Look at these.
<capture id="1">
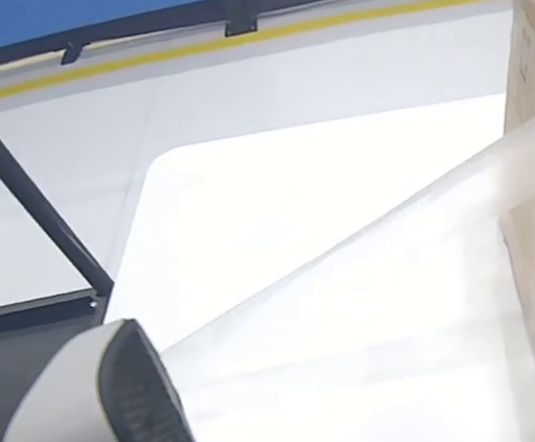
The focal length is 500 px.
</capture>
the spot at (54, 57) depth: 264 centimetres
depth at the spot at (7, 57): 260 centimetres
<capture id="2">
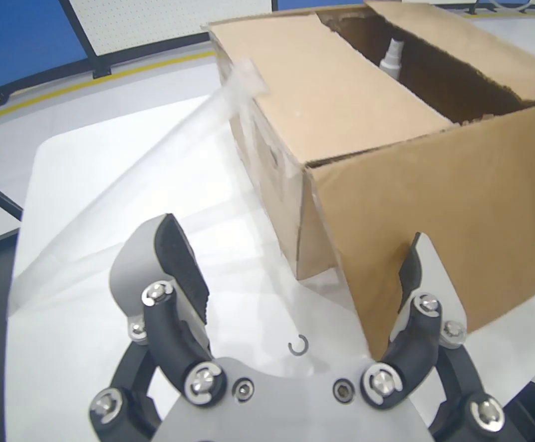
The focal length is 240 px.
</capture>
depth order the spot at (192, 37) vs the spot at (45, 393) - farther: the spot at (192, 37)
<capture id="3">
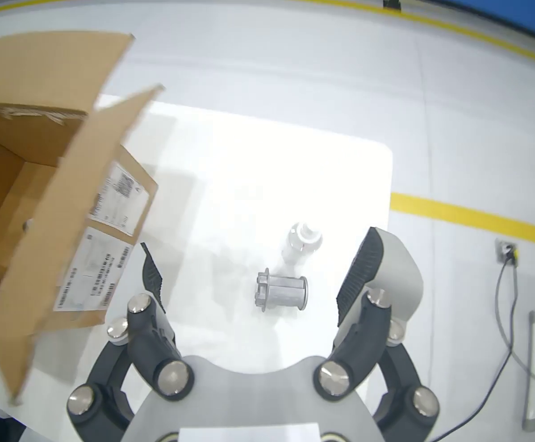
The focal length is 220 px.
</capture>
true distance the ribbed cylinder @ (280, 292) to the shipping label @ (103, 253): 25 centimetres
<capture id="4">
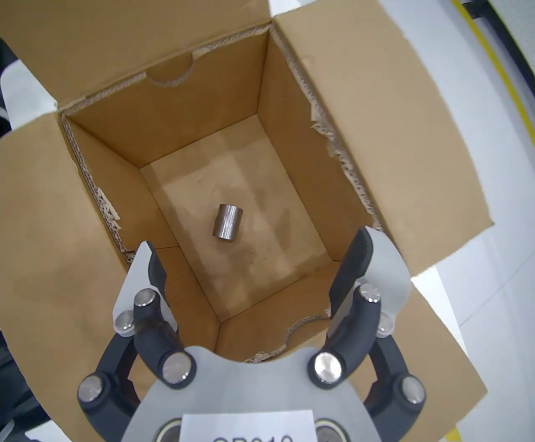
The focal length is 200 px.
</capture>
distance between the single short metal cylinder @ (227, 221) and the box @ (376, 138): 21 centimetres
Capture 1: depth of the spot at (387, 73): 186 centimetres
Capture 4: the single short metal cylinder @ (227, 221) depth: 30 centimetres
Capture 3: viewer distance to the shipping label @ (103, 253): 29 centimetres
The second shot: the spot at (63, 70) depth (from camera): 184 centimetres
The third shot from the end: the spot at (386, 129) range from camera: 13 centimetres
